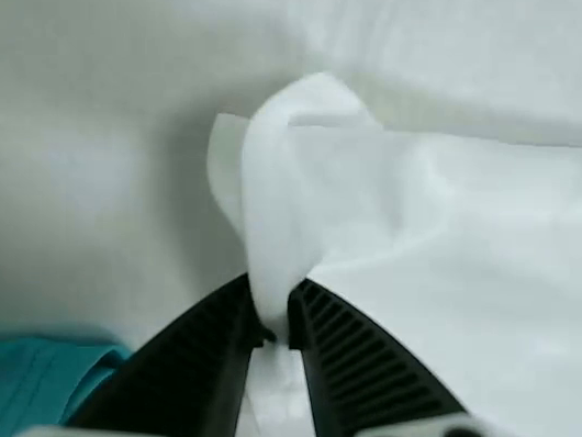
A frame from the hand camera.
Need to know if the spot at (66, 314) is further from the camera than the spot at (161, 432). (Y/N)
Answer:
Y.
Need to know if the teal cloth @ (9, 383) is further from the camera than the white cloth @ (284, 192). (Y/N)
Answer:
Y.
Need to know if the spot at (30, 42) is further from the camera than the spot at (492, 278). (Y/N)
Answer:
N.
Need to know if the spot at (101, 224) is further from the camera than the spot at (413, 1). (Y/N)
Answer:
Y.
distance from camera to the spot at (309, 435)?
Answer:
219 millimeters.
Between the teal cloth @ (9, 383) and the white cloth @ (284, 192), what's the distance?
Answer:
130 millimeters.
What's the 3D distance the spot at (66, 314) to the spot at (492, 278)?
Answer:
152 millimeters.
